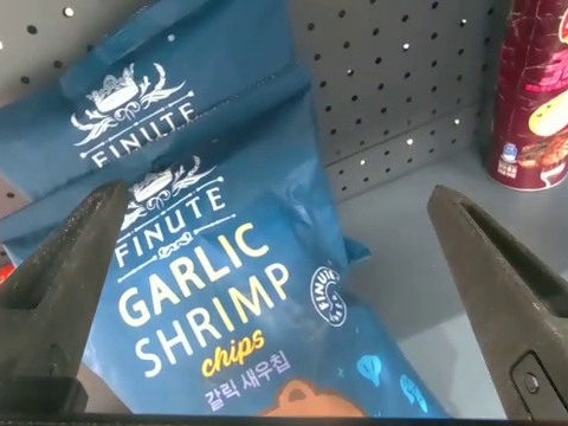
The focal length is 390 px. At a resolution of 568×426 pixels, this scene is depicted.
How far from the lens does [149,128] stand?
0.224 metres

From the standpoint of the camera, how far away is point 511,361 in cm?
8.8

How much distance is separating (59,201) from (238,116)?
0.390ft

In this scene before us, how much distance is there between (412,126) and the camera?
372mm

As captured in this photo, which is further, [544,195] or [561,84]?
[544,195]

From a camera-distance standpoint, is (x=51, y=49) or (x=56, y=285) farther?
(x=51, y=49)

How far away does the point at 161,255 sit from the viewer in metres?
0.195

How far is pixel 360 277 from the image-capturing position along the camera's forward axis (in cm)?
35.4

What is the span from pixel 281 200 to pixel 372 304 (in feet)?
0.521

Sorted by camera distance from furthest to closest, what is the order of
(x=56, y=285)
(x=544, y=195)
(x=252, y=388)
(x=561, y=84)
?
(x=544, y=195), (x=561, y=84), (x=252, y=388), (x=56, y=285)

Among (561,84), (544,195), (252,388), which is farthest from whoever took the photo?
(544,195)

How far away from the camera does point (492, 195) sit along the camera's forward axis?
15.25 inches

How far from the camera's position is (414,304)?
332 mm

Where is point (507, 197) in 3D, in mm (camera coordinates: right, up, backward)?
(210, 15, -385)

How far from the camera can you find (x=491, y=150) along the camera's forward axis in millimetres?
367

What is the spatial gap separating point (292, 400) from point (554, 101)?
0.280 m

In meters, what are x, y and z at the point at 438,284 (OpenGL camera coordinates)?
(0.130, -0.061, -0.340)

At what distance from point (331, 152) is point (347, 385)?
0.216 meters

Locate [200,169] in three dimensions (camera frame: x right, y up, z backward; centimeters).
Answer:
(-4.5, 2.3, -20.7)

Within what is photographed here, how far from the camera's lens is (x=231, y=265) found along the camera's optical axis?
193mm

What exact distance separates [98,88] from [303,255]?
0.480 feet

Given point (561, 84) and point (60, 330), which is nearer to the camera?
point (60, 330)

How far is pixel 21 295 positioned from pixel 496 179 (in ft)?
1.310
